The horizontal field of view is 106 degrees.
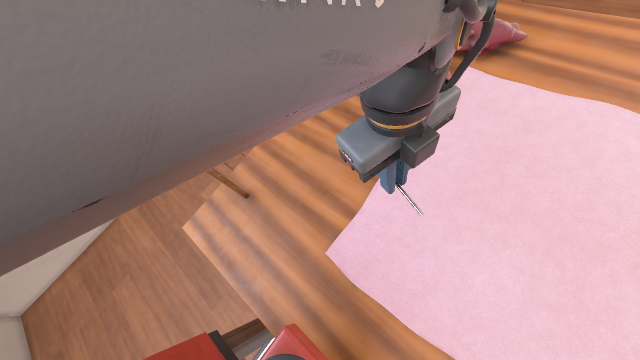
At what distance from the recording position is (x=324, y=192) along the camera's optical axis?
609 millimetres

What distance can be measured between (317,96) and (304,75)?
0.033ft

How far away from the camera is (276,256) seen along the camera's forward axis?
1.872 ft

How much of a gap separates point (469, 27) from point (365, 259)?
0.457m

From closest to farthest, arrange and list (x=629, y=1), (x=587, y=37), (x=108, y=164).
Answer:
(x=108, y=164), (x=587, y=37), (x=629, y=1)

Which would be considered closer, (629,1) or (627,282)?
(627,282)

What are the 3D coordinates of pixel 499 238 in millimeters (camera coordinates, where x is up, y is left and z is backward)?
(-113, -347, -470)

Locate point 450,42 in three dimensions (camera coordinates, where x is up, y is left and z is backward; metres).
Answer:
(0.076, -0.072, -0.134)

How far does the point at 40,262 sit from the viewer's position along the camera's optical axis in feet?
5.095

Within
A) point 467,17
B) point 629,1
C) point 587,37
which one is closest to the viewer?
point 467,17

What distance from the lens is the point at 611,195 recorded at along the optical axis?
454mm

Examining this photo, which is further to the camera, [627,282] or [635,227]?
[635,227]

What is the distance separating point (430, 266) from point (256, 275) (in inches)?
14.89

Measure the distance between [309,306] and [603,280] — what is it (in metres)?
0.515

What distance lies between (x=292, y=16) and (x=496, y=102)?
2.391 ft

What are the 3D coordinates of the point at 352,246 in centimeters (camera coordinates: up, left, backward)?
(-14.6, -7.1, -53.4)

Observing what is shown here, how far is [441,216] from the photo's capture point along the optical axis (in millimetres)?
514

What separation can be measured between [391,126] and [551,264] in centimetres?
45.3

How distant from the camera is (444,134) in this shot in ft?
1.938

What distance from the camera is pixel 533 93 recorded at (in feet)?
1.891

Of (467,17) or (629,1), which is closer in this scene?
(467,17)

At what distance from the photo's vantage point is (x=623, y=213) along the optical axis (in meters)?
0.438

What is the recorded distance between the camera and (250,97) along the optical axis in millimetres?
30
